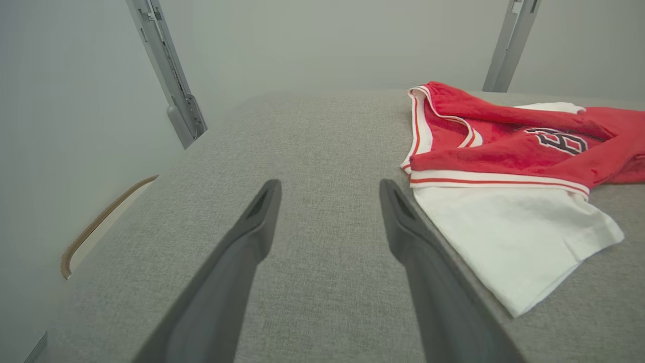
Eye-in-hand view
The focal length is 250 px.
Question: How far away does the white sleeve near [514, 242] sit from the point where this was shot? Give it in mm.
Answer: 189 mm

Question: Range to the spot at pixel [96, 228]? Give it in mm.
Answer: 504 mm

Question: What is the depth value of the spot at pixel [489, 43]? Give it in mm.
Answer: 640 mm

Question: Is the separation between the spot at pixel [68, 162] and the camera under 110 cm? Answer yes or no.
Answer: Yes

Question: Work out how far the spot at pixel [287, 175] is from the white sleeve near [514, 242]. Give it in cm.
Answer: 21.3 cm

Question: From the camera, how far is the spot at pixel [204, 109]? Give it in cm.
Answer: 90.7 cm

